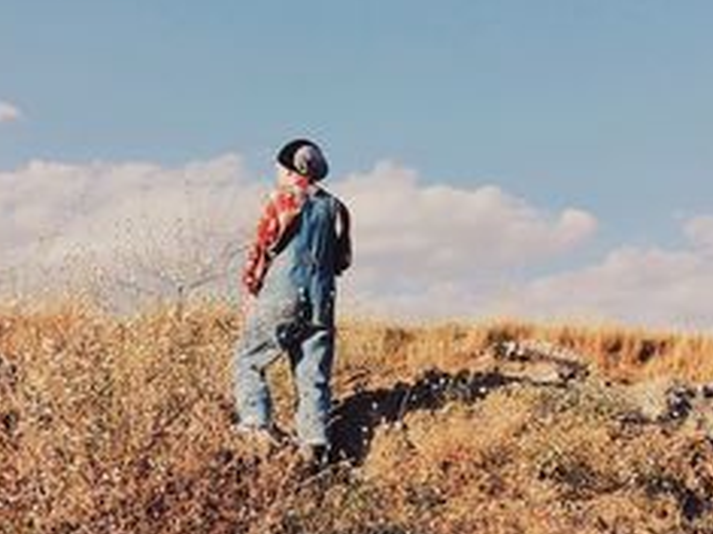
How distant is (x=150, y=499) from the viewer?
25.5ft

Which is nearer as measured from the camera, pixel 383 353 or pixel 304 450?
pixel 304 450

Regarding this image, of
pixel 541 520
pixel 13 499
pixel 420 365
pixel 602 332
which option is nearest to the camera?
pixel 13 499

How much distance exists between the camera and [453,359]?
47.8 feet

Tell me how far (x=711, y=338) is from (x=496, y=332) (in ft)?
10.8

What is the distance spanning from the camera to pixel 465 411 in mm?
10336

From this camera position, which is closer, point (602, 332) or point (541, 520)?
point (541, 520)

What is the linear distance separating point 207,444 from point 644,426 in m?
3.74

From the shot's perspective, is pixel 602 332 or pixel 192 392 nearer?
pixel 192 392

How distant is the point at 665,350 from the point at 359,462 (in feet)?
29.6

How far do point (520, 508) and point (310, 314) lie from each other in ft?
6.30

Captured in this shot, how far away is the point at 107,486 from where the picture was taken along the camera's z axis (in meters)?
7.69

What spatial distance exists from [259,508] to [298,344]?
6.74 feet

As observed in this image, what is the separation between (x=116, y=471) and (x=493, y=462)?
3042 mm

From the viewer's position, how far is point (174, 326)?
10281mm

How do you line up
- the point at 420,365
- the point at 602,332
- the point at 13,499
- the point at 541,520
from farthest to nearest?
the point at 602,332
the point at 420,365
the point at 541,520
the point at 13,499

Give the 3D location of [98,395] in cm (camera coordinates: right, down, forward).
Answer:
(-143, 72, 813)

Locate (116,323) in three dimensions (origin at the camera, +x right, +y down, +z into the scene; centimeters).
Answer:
(-158, 37, 966)

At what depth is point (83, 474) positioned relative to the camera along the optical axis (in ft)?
25.3

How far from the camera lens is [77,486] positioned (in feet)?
25.1

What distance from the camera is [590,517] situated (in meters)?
9.33

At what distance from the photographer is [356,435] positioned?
34.0 feet

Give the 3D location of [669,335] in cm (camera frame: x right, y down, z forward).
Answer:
(391, 85, 1860)
